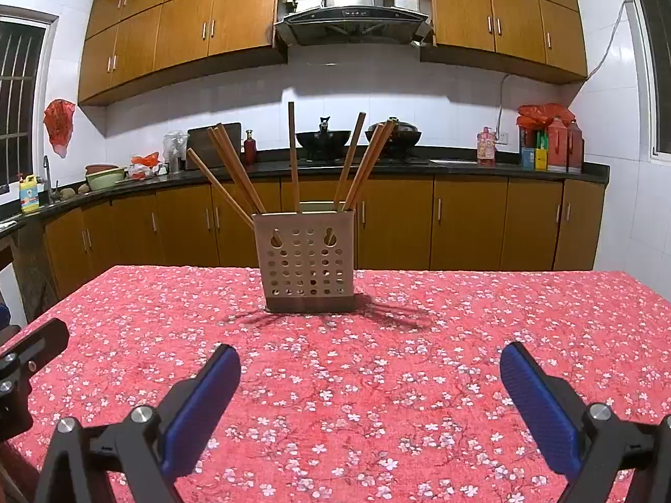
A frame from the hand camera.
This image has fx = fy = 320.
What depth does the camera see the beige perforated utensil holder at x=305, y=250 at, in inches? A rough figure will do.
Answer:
16 inches.
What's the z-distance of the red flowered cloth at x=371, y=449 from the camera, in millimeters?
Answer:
221 millimeters.
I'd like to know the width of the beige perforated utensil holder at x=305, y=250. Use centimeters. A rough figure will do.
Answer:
13 centimeters.
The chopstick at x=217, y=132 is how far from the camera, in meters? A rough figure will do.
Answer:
0.31 meters.
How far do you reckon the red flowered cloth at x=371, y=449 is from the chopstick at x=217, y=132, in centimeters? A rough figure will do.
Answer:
36 centimeters.
